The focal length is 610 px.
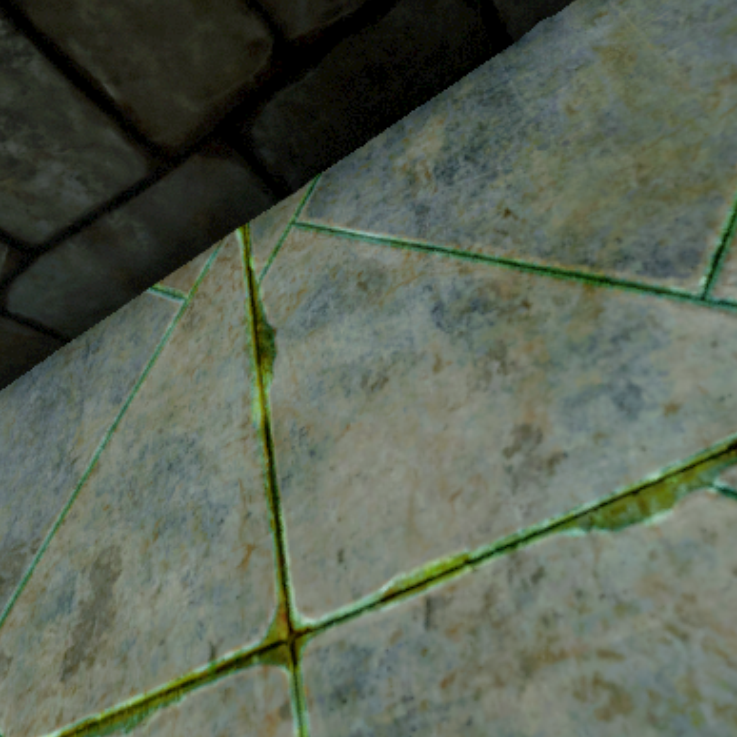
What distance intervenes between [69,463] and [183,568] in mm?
378

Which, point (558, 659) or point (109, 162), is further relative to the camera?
point (109, 162)

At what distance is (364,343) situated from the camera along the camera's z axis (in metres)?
0.88

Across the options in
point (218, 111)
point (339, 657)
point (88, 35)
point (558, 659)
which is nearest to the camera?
point (558, 659)

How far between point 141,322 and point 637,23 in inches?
38.4

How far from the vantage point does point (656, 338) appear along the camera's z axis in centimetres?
66

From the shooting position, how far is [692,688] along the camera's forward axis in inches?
20.7

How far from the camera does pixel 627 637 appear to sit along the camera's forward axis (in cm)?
57

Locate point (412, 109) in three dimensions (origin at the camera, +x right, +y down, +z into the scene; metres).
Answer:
(0.08, -0.44, 1.03)

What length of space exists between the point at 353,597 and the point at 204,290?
2.09 ft

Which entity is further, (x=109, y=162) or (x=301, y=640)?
(x=109, y=162)

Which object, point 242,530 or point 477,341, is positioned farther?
point 242,530

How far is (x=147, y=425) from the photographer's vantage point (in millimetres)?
1057

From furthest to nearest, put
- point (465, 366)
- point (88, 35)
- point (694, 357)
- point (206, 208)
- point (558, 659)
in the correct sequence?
point (206, 208)
point (88, 35)
point (465, 366)
point (694, 357)
point (558, 659)

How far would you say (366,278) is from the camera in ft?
3.05

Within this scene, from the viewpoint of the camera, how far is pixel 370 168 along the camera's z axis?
1.03 meters

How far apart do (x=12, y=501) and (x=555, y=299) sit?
3.40ft

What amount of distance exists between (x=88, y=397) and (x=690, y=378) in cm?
103

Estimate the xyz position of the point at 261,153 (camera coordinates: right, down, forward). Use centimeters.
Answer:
(-18, -37, 104)

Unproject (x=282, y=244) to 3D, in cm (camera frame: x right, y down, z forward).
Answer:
(-15, -22, 107)

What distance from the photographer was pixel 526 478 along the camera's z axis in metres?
0.68

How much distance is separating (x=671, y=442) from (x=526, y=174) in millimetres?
435

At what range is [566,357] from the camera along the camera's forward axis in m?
0.71
